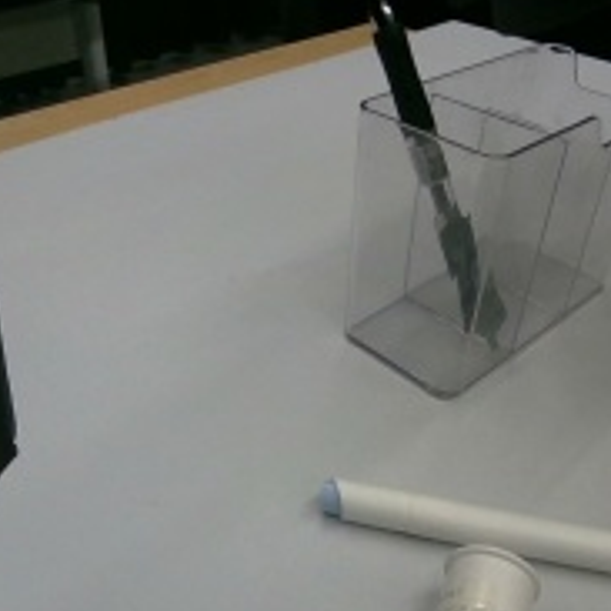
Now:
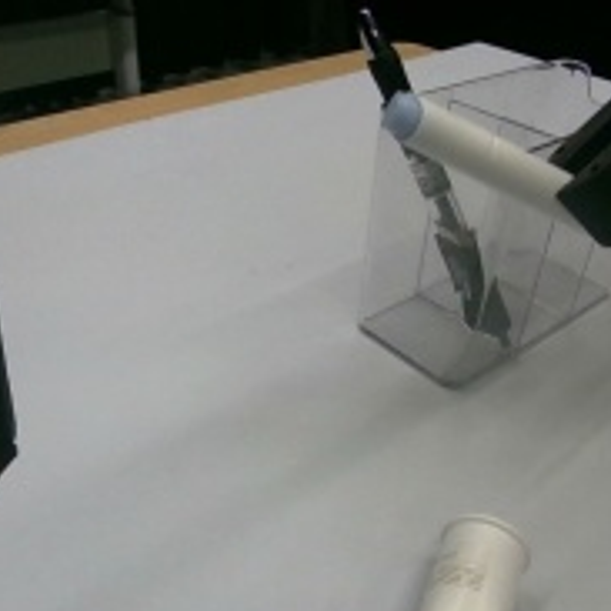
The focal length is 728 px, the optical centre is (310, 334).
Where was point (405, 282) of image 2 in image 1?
[393, 284]
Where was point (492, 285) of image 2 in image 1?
[488, 279]
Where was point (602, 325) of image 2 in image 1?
[598, 319]
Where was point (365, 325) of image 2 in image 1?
[352, 333]
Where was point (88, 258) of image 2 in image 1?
[56, 271]
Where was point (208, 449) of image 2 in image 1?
[191, 477]
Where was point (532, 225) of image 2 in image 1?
[527, 215]
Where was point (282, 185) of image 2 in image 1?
[257, 181]
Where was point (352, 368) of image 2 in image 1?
[340, 380]
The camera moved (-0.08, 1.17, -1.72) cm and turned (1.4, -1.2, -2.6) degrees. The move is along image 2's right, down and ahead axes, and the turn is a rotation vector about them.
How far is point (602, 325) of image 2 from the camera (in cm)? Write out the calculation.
In image 1: (598, 319)
Lens distortion: small
Corrected for the turn = (598, 319) rotated by (-1.4, 1.2, 2.6) degrees = (616, 350)
Disparity in y = 350 - 325 = 25 px
Pixels from centre = 350 - 334 = 16 px
Depth = (focal length · move down - pixels from centre · move ahead) / disparity = (728 · 1.17 - 16 · (-1.72)) / 25 = (851.76 - (-27.52)) / 25 = 879.28 / 25 = 35.2 cm
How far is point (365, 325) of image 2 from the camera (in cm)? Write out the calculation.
In image 1: (352, 333)
Lens distortion: small
Corrected for the turn = (352, 333) rotated by (-1.4, 1.2, 2.6) degrees = (367, 353)
Disparity in y = 353 - 325 = 28 px
Pixels from centre = 353 - 334 = 19 px
Depth = (focal length · move down - pixels from centre · move ahead) / disparity = (728 · 1.17 - 19 · (-1.72)) / 28 = (851.76 - (-32.68)) / 28 = 884.44 / 28 = 31.6 cm
